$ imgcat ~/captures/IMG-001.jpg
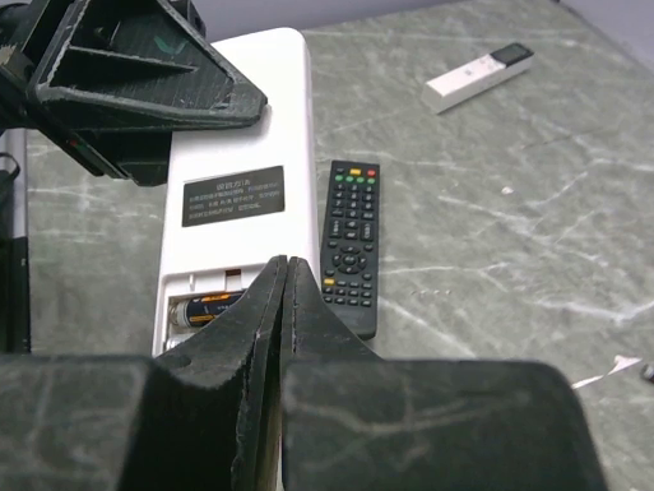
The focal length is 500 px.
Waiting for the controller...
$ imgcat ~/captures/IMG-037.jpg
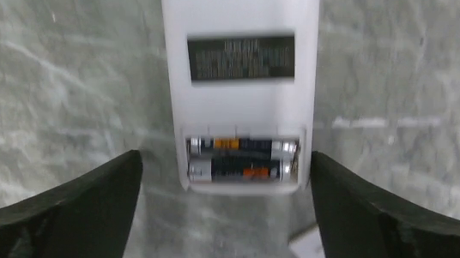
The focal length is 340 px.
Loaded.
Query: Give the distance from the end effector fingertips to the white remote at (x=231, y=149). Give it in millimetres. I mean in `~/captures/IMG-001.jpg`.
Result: Looks like 53 millimeters.
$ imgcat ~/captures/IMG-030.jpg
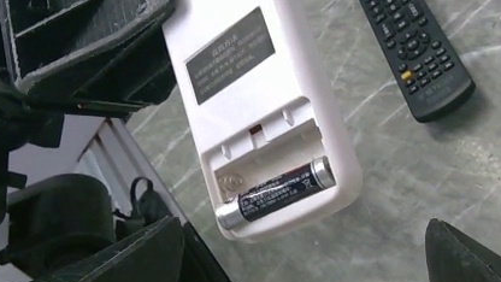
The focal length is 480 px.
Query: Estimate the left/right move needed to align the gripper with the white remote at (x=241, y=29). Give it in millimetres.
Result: Just about 21 millimeters to the left.
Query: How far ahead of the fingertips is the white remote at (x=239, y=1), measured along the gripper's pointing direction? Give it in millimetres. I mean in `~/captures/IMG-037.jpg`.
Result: Approx. 20 millimeters.
